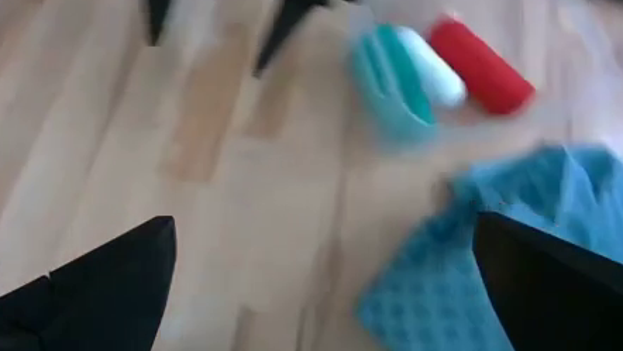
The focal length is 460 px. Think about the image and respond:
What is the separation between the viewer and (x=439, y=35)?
1.307 feet

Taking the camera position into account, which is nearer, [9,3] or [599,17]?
[9,3]

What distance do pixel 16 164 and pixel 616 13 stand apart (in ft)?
1.994

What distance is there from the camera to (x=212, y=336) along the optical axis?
31.2cm

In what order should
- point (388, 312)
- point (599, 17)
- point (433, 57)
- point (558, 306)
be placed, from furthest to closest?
1. point (599, 17)
2. point (433, 57)
3. point (388, 312)
4. point (558, 306)

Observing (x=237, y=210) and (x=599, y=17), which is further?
(x=599, y=17)

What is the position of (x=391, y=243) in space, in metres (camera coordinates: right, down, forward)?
(0.062, 0.053, 0.364)

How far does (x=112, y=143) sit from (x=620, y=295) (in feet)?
1.116

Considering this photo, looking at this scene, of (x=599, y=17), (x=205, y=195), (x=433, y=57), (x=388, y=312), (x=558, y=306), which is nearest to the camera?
(x=558, y=306)

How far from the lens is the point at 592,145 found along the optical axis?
1.377 ft

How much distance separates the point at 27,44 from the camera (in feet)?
1.160

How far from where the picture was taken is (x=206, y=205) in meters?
0.342

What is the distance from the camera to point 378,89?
0.367 m

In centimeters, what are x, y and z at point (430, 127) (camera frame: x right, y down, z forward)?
(9.1, -3.7, 35.5)

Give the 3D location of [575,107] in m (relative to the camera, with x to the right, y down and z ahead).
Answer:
(0.257, -0.066, 0.451)

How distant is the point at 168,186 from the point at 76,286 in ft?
0.927

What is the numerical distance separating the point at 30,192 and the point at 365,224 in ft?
0.818

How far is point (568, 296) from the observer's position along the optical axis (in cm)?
8.0

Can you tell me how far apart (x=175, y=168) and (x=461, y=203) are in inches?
8.72

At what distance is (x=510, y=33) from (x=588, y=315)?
45.4 cm

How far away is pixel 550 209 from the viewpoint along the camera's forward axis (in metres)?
0.354

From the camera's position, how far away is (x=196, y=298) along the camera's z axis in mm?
319

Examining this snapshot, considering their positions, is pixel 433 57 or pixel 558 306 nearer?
pixel 558 306
